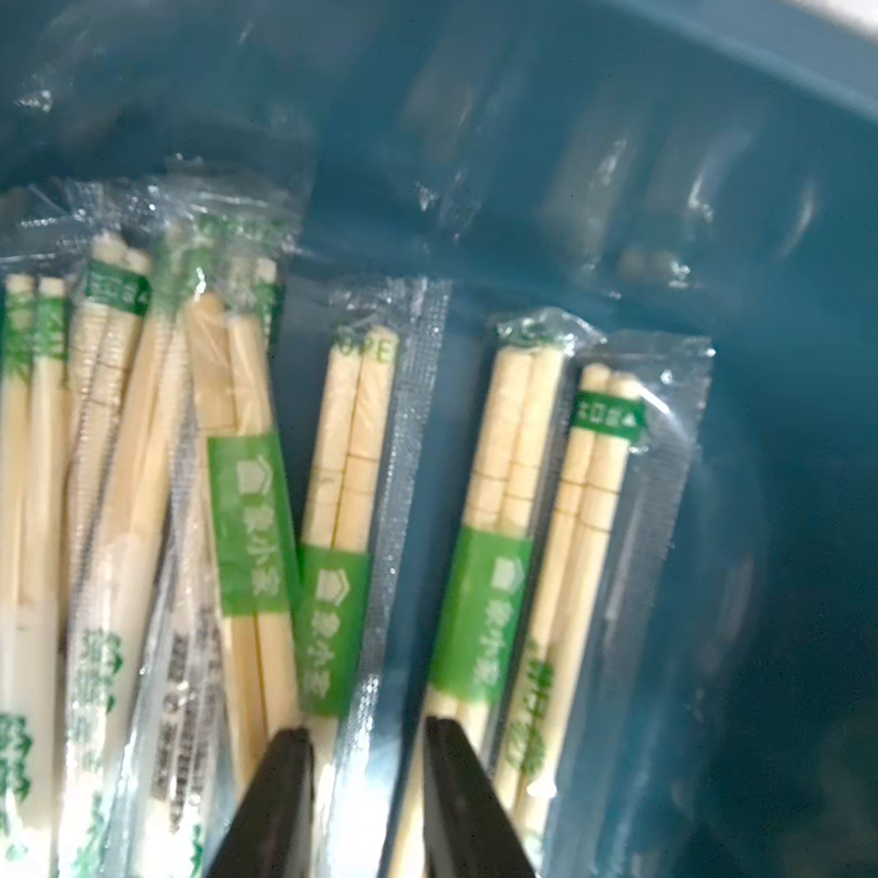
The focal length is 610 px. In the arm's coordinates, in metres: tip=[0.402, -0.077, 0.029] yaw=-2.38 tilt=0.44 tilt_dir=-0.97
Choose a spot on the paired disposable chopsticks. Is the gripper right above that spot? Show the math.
Paired disposable chopsticks: pixel (503, 503)
Going straight down, the gripper lands at: (363, 714)
Gap right in the image ≈ 0.022 m
Gap up in the image ≈ 0.034 m
Image right, in the arm's axes = (cos(yaw), sin(yaw)) = (cos(-2.38), sin(-2.38)) = (-0.724, -0.690)
Image up, in the arm's axes = (-sin(yaw), cos(yaw)) = (0.690, -0.724)
Move = gap right × image right + gap up × image up = 0.022 × (-0.724, -0.690) + 0.034 × (0.690, -0.724) = (0.008, -0.040) m
Target = tip + move = (0.402, -0.077) + (0.008, -0.040) = (0.410, -0.117) m
Length of the move = √(0.008² + (-0.040)²) = 0.041 m
Lined up (within 0.02 m)? 0.041 ≥ 0.02, so no
